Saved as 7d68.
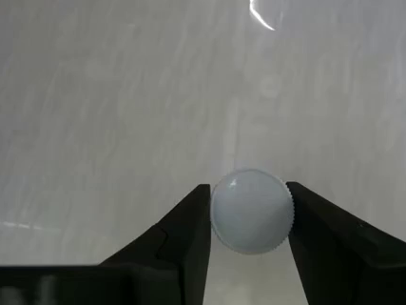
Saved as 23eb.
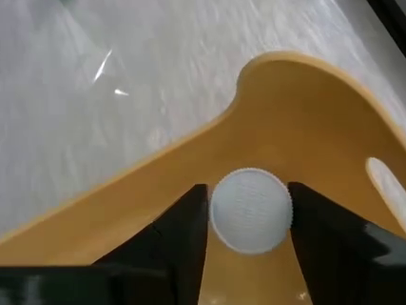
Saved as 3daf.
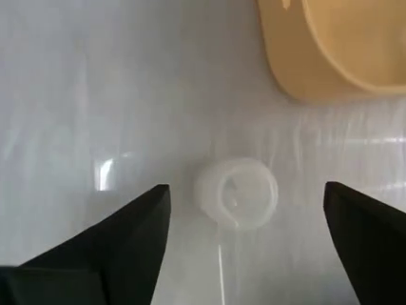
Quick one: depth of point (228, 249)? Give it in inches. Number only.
7.2
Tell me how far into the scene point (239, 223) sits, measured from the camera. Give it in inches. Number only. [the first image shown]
3.4
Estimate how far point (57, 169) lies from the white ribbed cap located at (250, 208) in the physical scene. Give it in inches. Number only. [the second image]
4.9
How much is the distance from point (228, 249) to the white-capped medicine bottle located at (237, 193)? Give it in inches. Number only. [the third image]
1.3
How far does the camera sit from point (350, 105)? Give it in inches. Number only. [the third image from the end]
6.2
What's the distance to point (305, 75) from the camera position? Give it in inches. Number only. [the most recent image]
5.8
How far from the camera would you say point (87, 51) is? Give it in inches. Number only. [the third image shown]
7.3
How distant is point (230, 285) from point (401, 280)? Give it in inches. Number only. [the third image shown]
5.0
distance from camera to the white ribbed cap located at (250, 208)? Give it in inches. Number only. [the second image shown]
3.6
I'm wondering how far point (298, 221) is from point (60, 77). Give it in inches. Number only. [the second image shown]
6.3
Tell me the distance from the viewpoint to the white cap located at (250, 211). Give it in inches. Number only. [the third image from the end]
3.5
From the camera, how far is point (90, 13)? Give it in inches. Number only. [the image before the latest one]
7.6
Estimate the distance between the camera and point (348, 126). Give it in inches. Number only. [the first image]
6.1
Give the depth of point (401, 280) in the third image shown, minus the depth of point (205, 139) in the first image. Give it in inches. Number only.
-4.0
